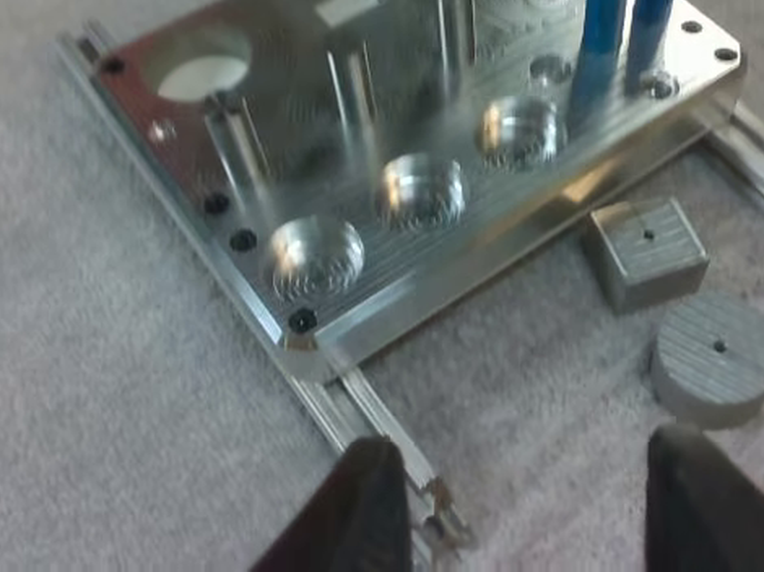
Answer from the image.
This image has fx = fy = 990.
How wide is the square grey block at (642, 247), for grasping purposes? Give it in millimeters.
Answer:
44
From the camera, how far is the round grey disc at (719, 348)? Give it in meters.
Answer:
0.387
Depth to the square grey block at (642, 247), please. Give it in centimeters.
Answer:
41.0
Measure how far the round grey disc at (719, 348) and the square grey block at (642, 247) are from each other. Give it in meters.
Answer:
0.052
